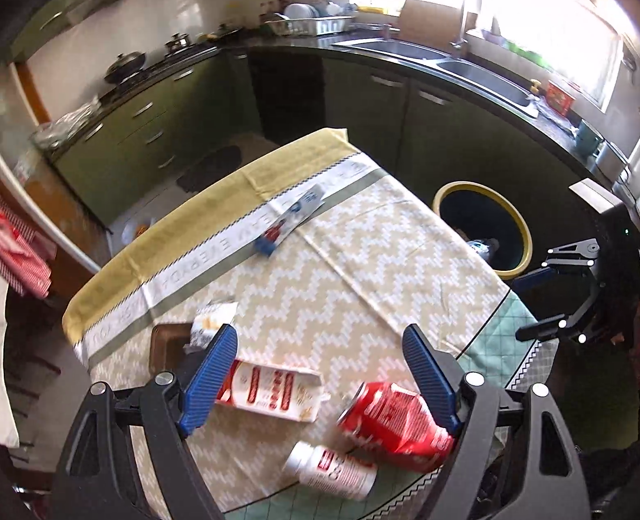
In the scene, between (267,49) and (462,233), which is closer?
(462,233)

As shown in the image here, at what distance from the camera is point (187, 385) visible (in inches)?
2.90

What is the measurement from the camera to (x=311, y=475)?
164 mm

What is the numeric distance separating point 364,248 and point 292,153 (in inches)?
8.70

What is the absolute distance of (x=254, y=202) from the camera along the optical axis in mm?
386

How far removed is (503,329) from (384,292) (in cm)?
17.6

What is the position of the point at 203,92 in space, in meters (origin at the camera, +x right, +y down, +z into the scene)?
(-0.754, -1.087, 1.242)

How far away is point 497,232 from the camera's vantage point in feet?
1.558

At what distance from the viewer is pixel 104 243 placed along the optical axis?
3.850 feet

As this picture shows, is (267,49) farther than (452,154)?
Yes

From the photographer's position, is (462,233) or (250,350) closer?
(250,350)

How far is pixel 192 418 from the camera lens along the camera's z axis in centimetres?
6.6

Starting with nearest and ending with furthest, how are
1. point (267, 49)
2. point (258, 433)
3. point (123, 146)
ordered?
1. point (258, 433)
2. point (267, 49)
3. point (123, 146)

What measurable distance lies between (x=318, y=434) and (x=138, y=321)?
0.290 m

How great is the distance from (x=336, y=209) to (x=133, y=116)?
4.945ft

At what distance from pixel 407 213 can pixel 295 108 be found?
107.2 cm

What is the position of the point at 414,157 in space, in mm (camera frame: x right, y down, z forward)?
(346, -377, 834)

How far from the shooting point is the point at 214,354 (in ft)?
0.309

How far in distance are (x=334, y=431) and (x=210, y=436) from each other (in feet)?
0.470

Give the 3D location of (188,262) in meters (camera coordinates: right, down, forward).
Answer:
(-0.196, 0.003, 0.340)

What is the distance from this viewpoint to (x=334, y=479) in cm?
16.0

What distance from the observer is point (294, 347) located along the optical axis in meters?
0.273

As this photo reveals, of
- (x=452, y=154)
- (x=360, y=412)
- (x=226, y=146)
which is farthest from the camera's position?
(x=226, y=146)
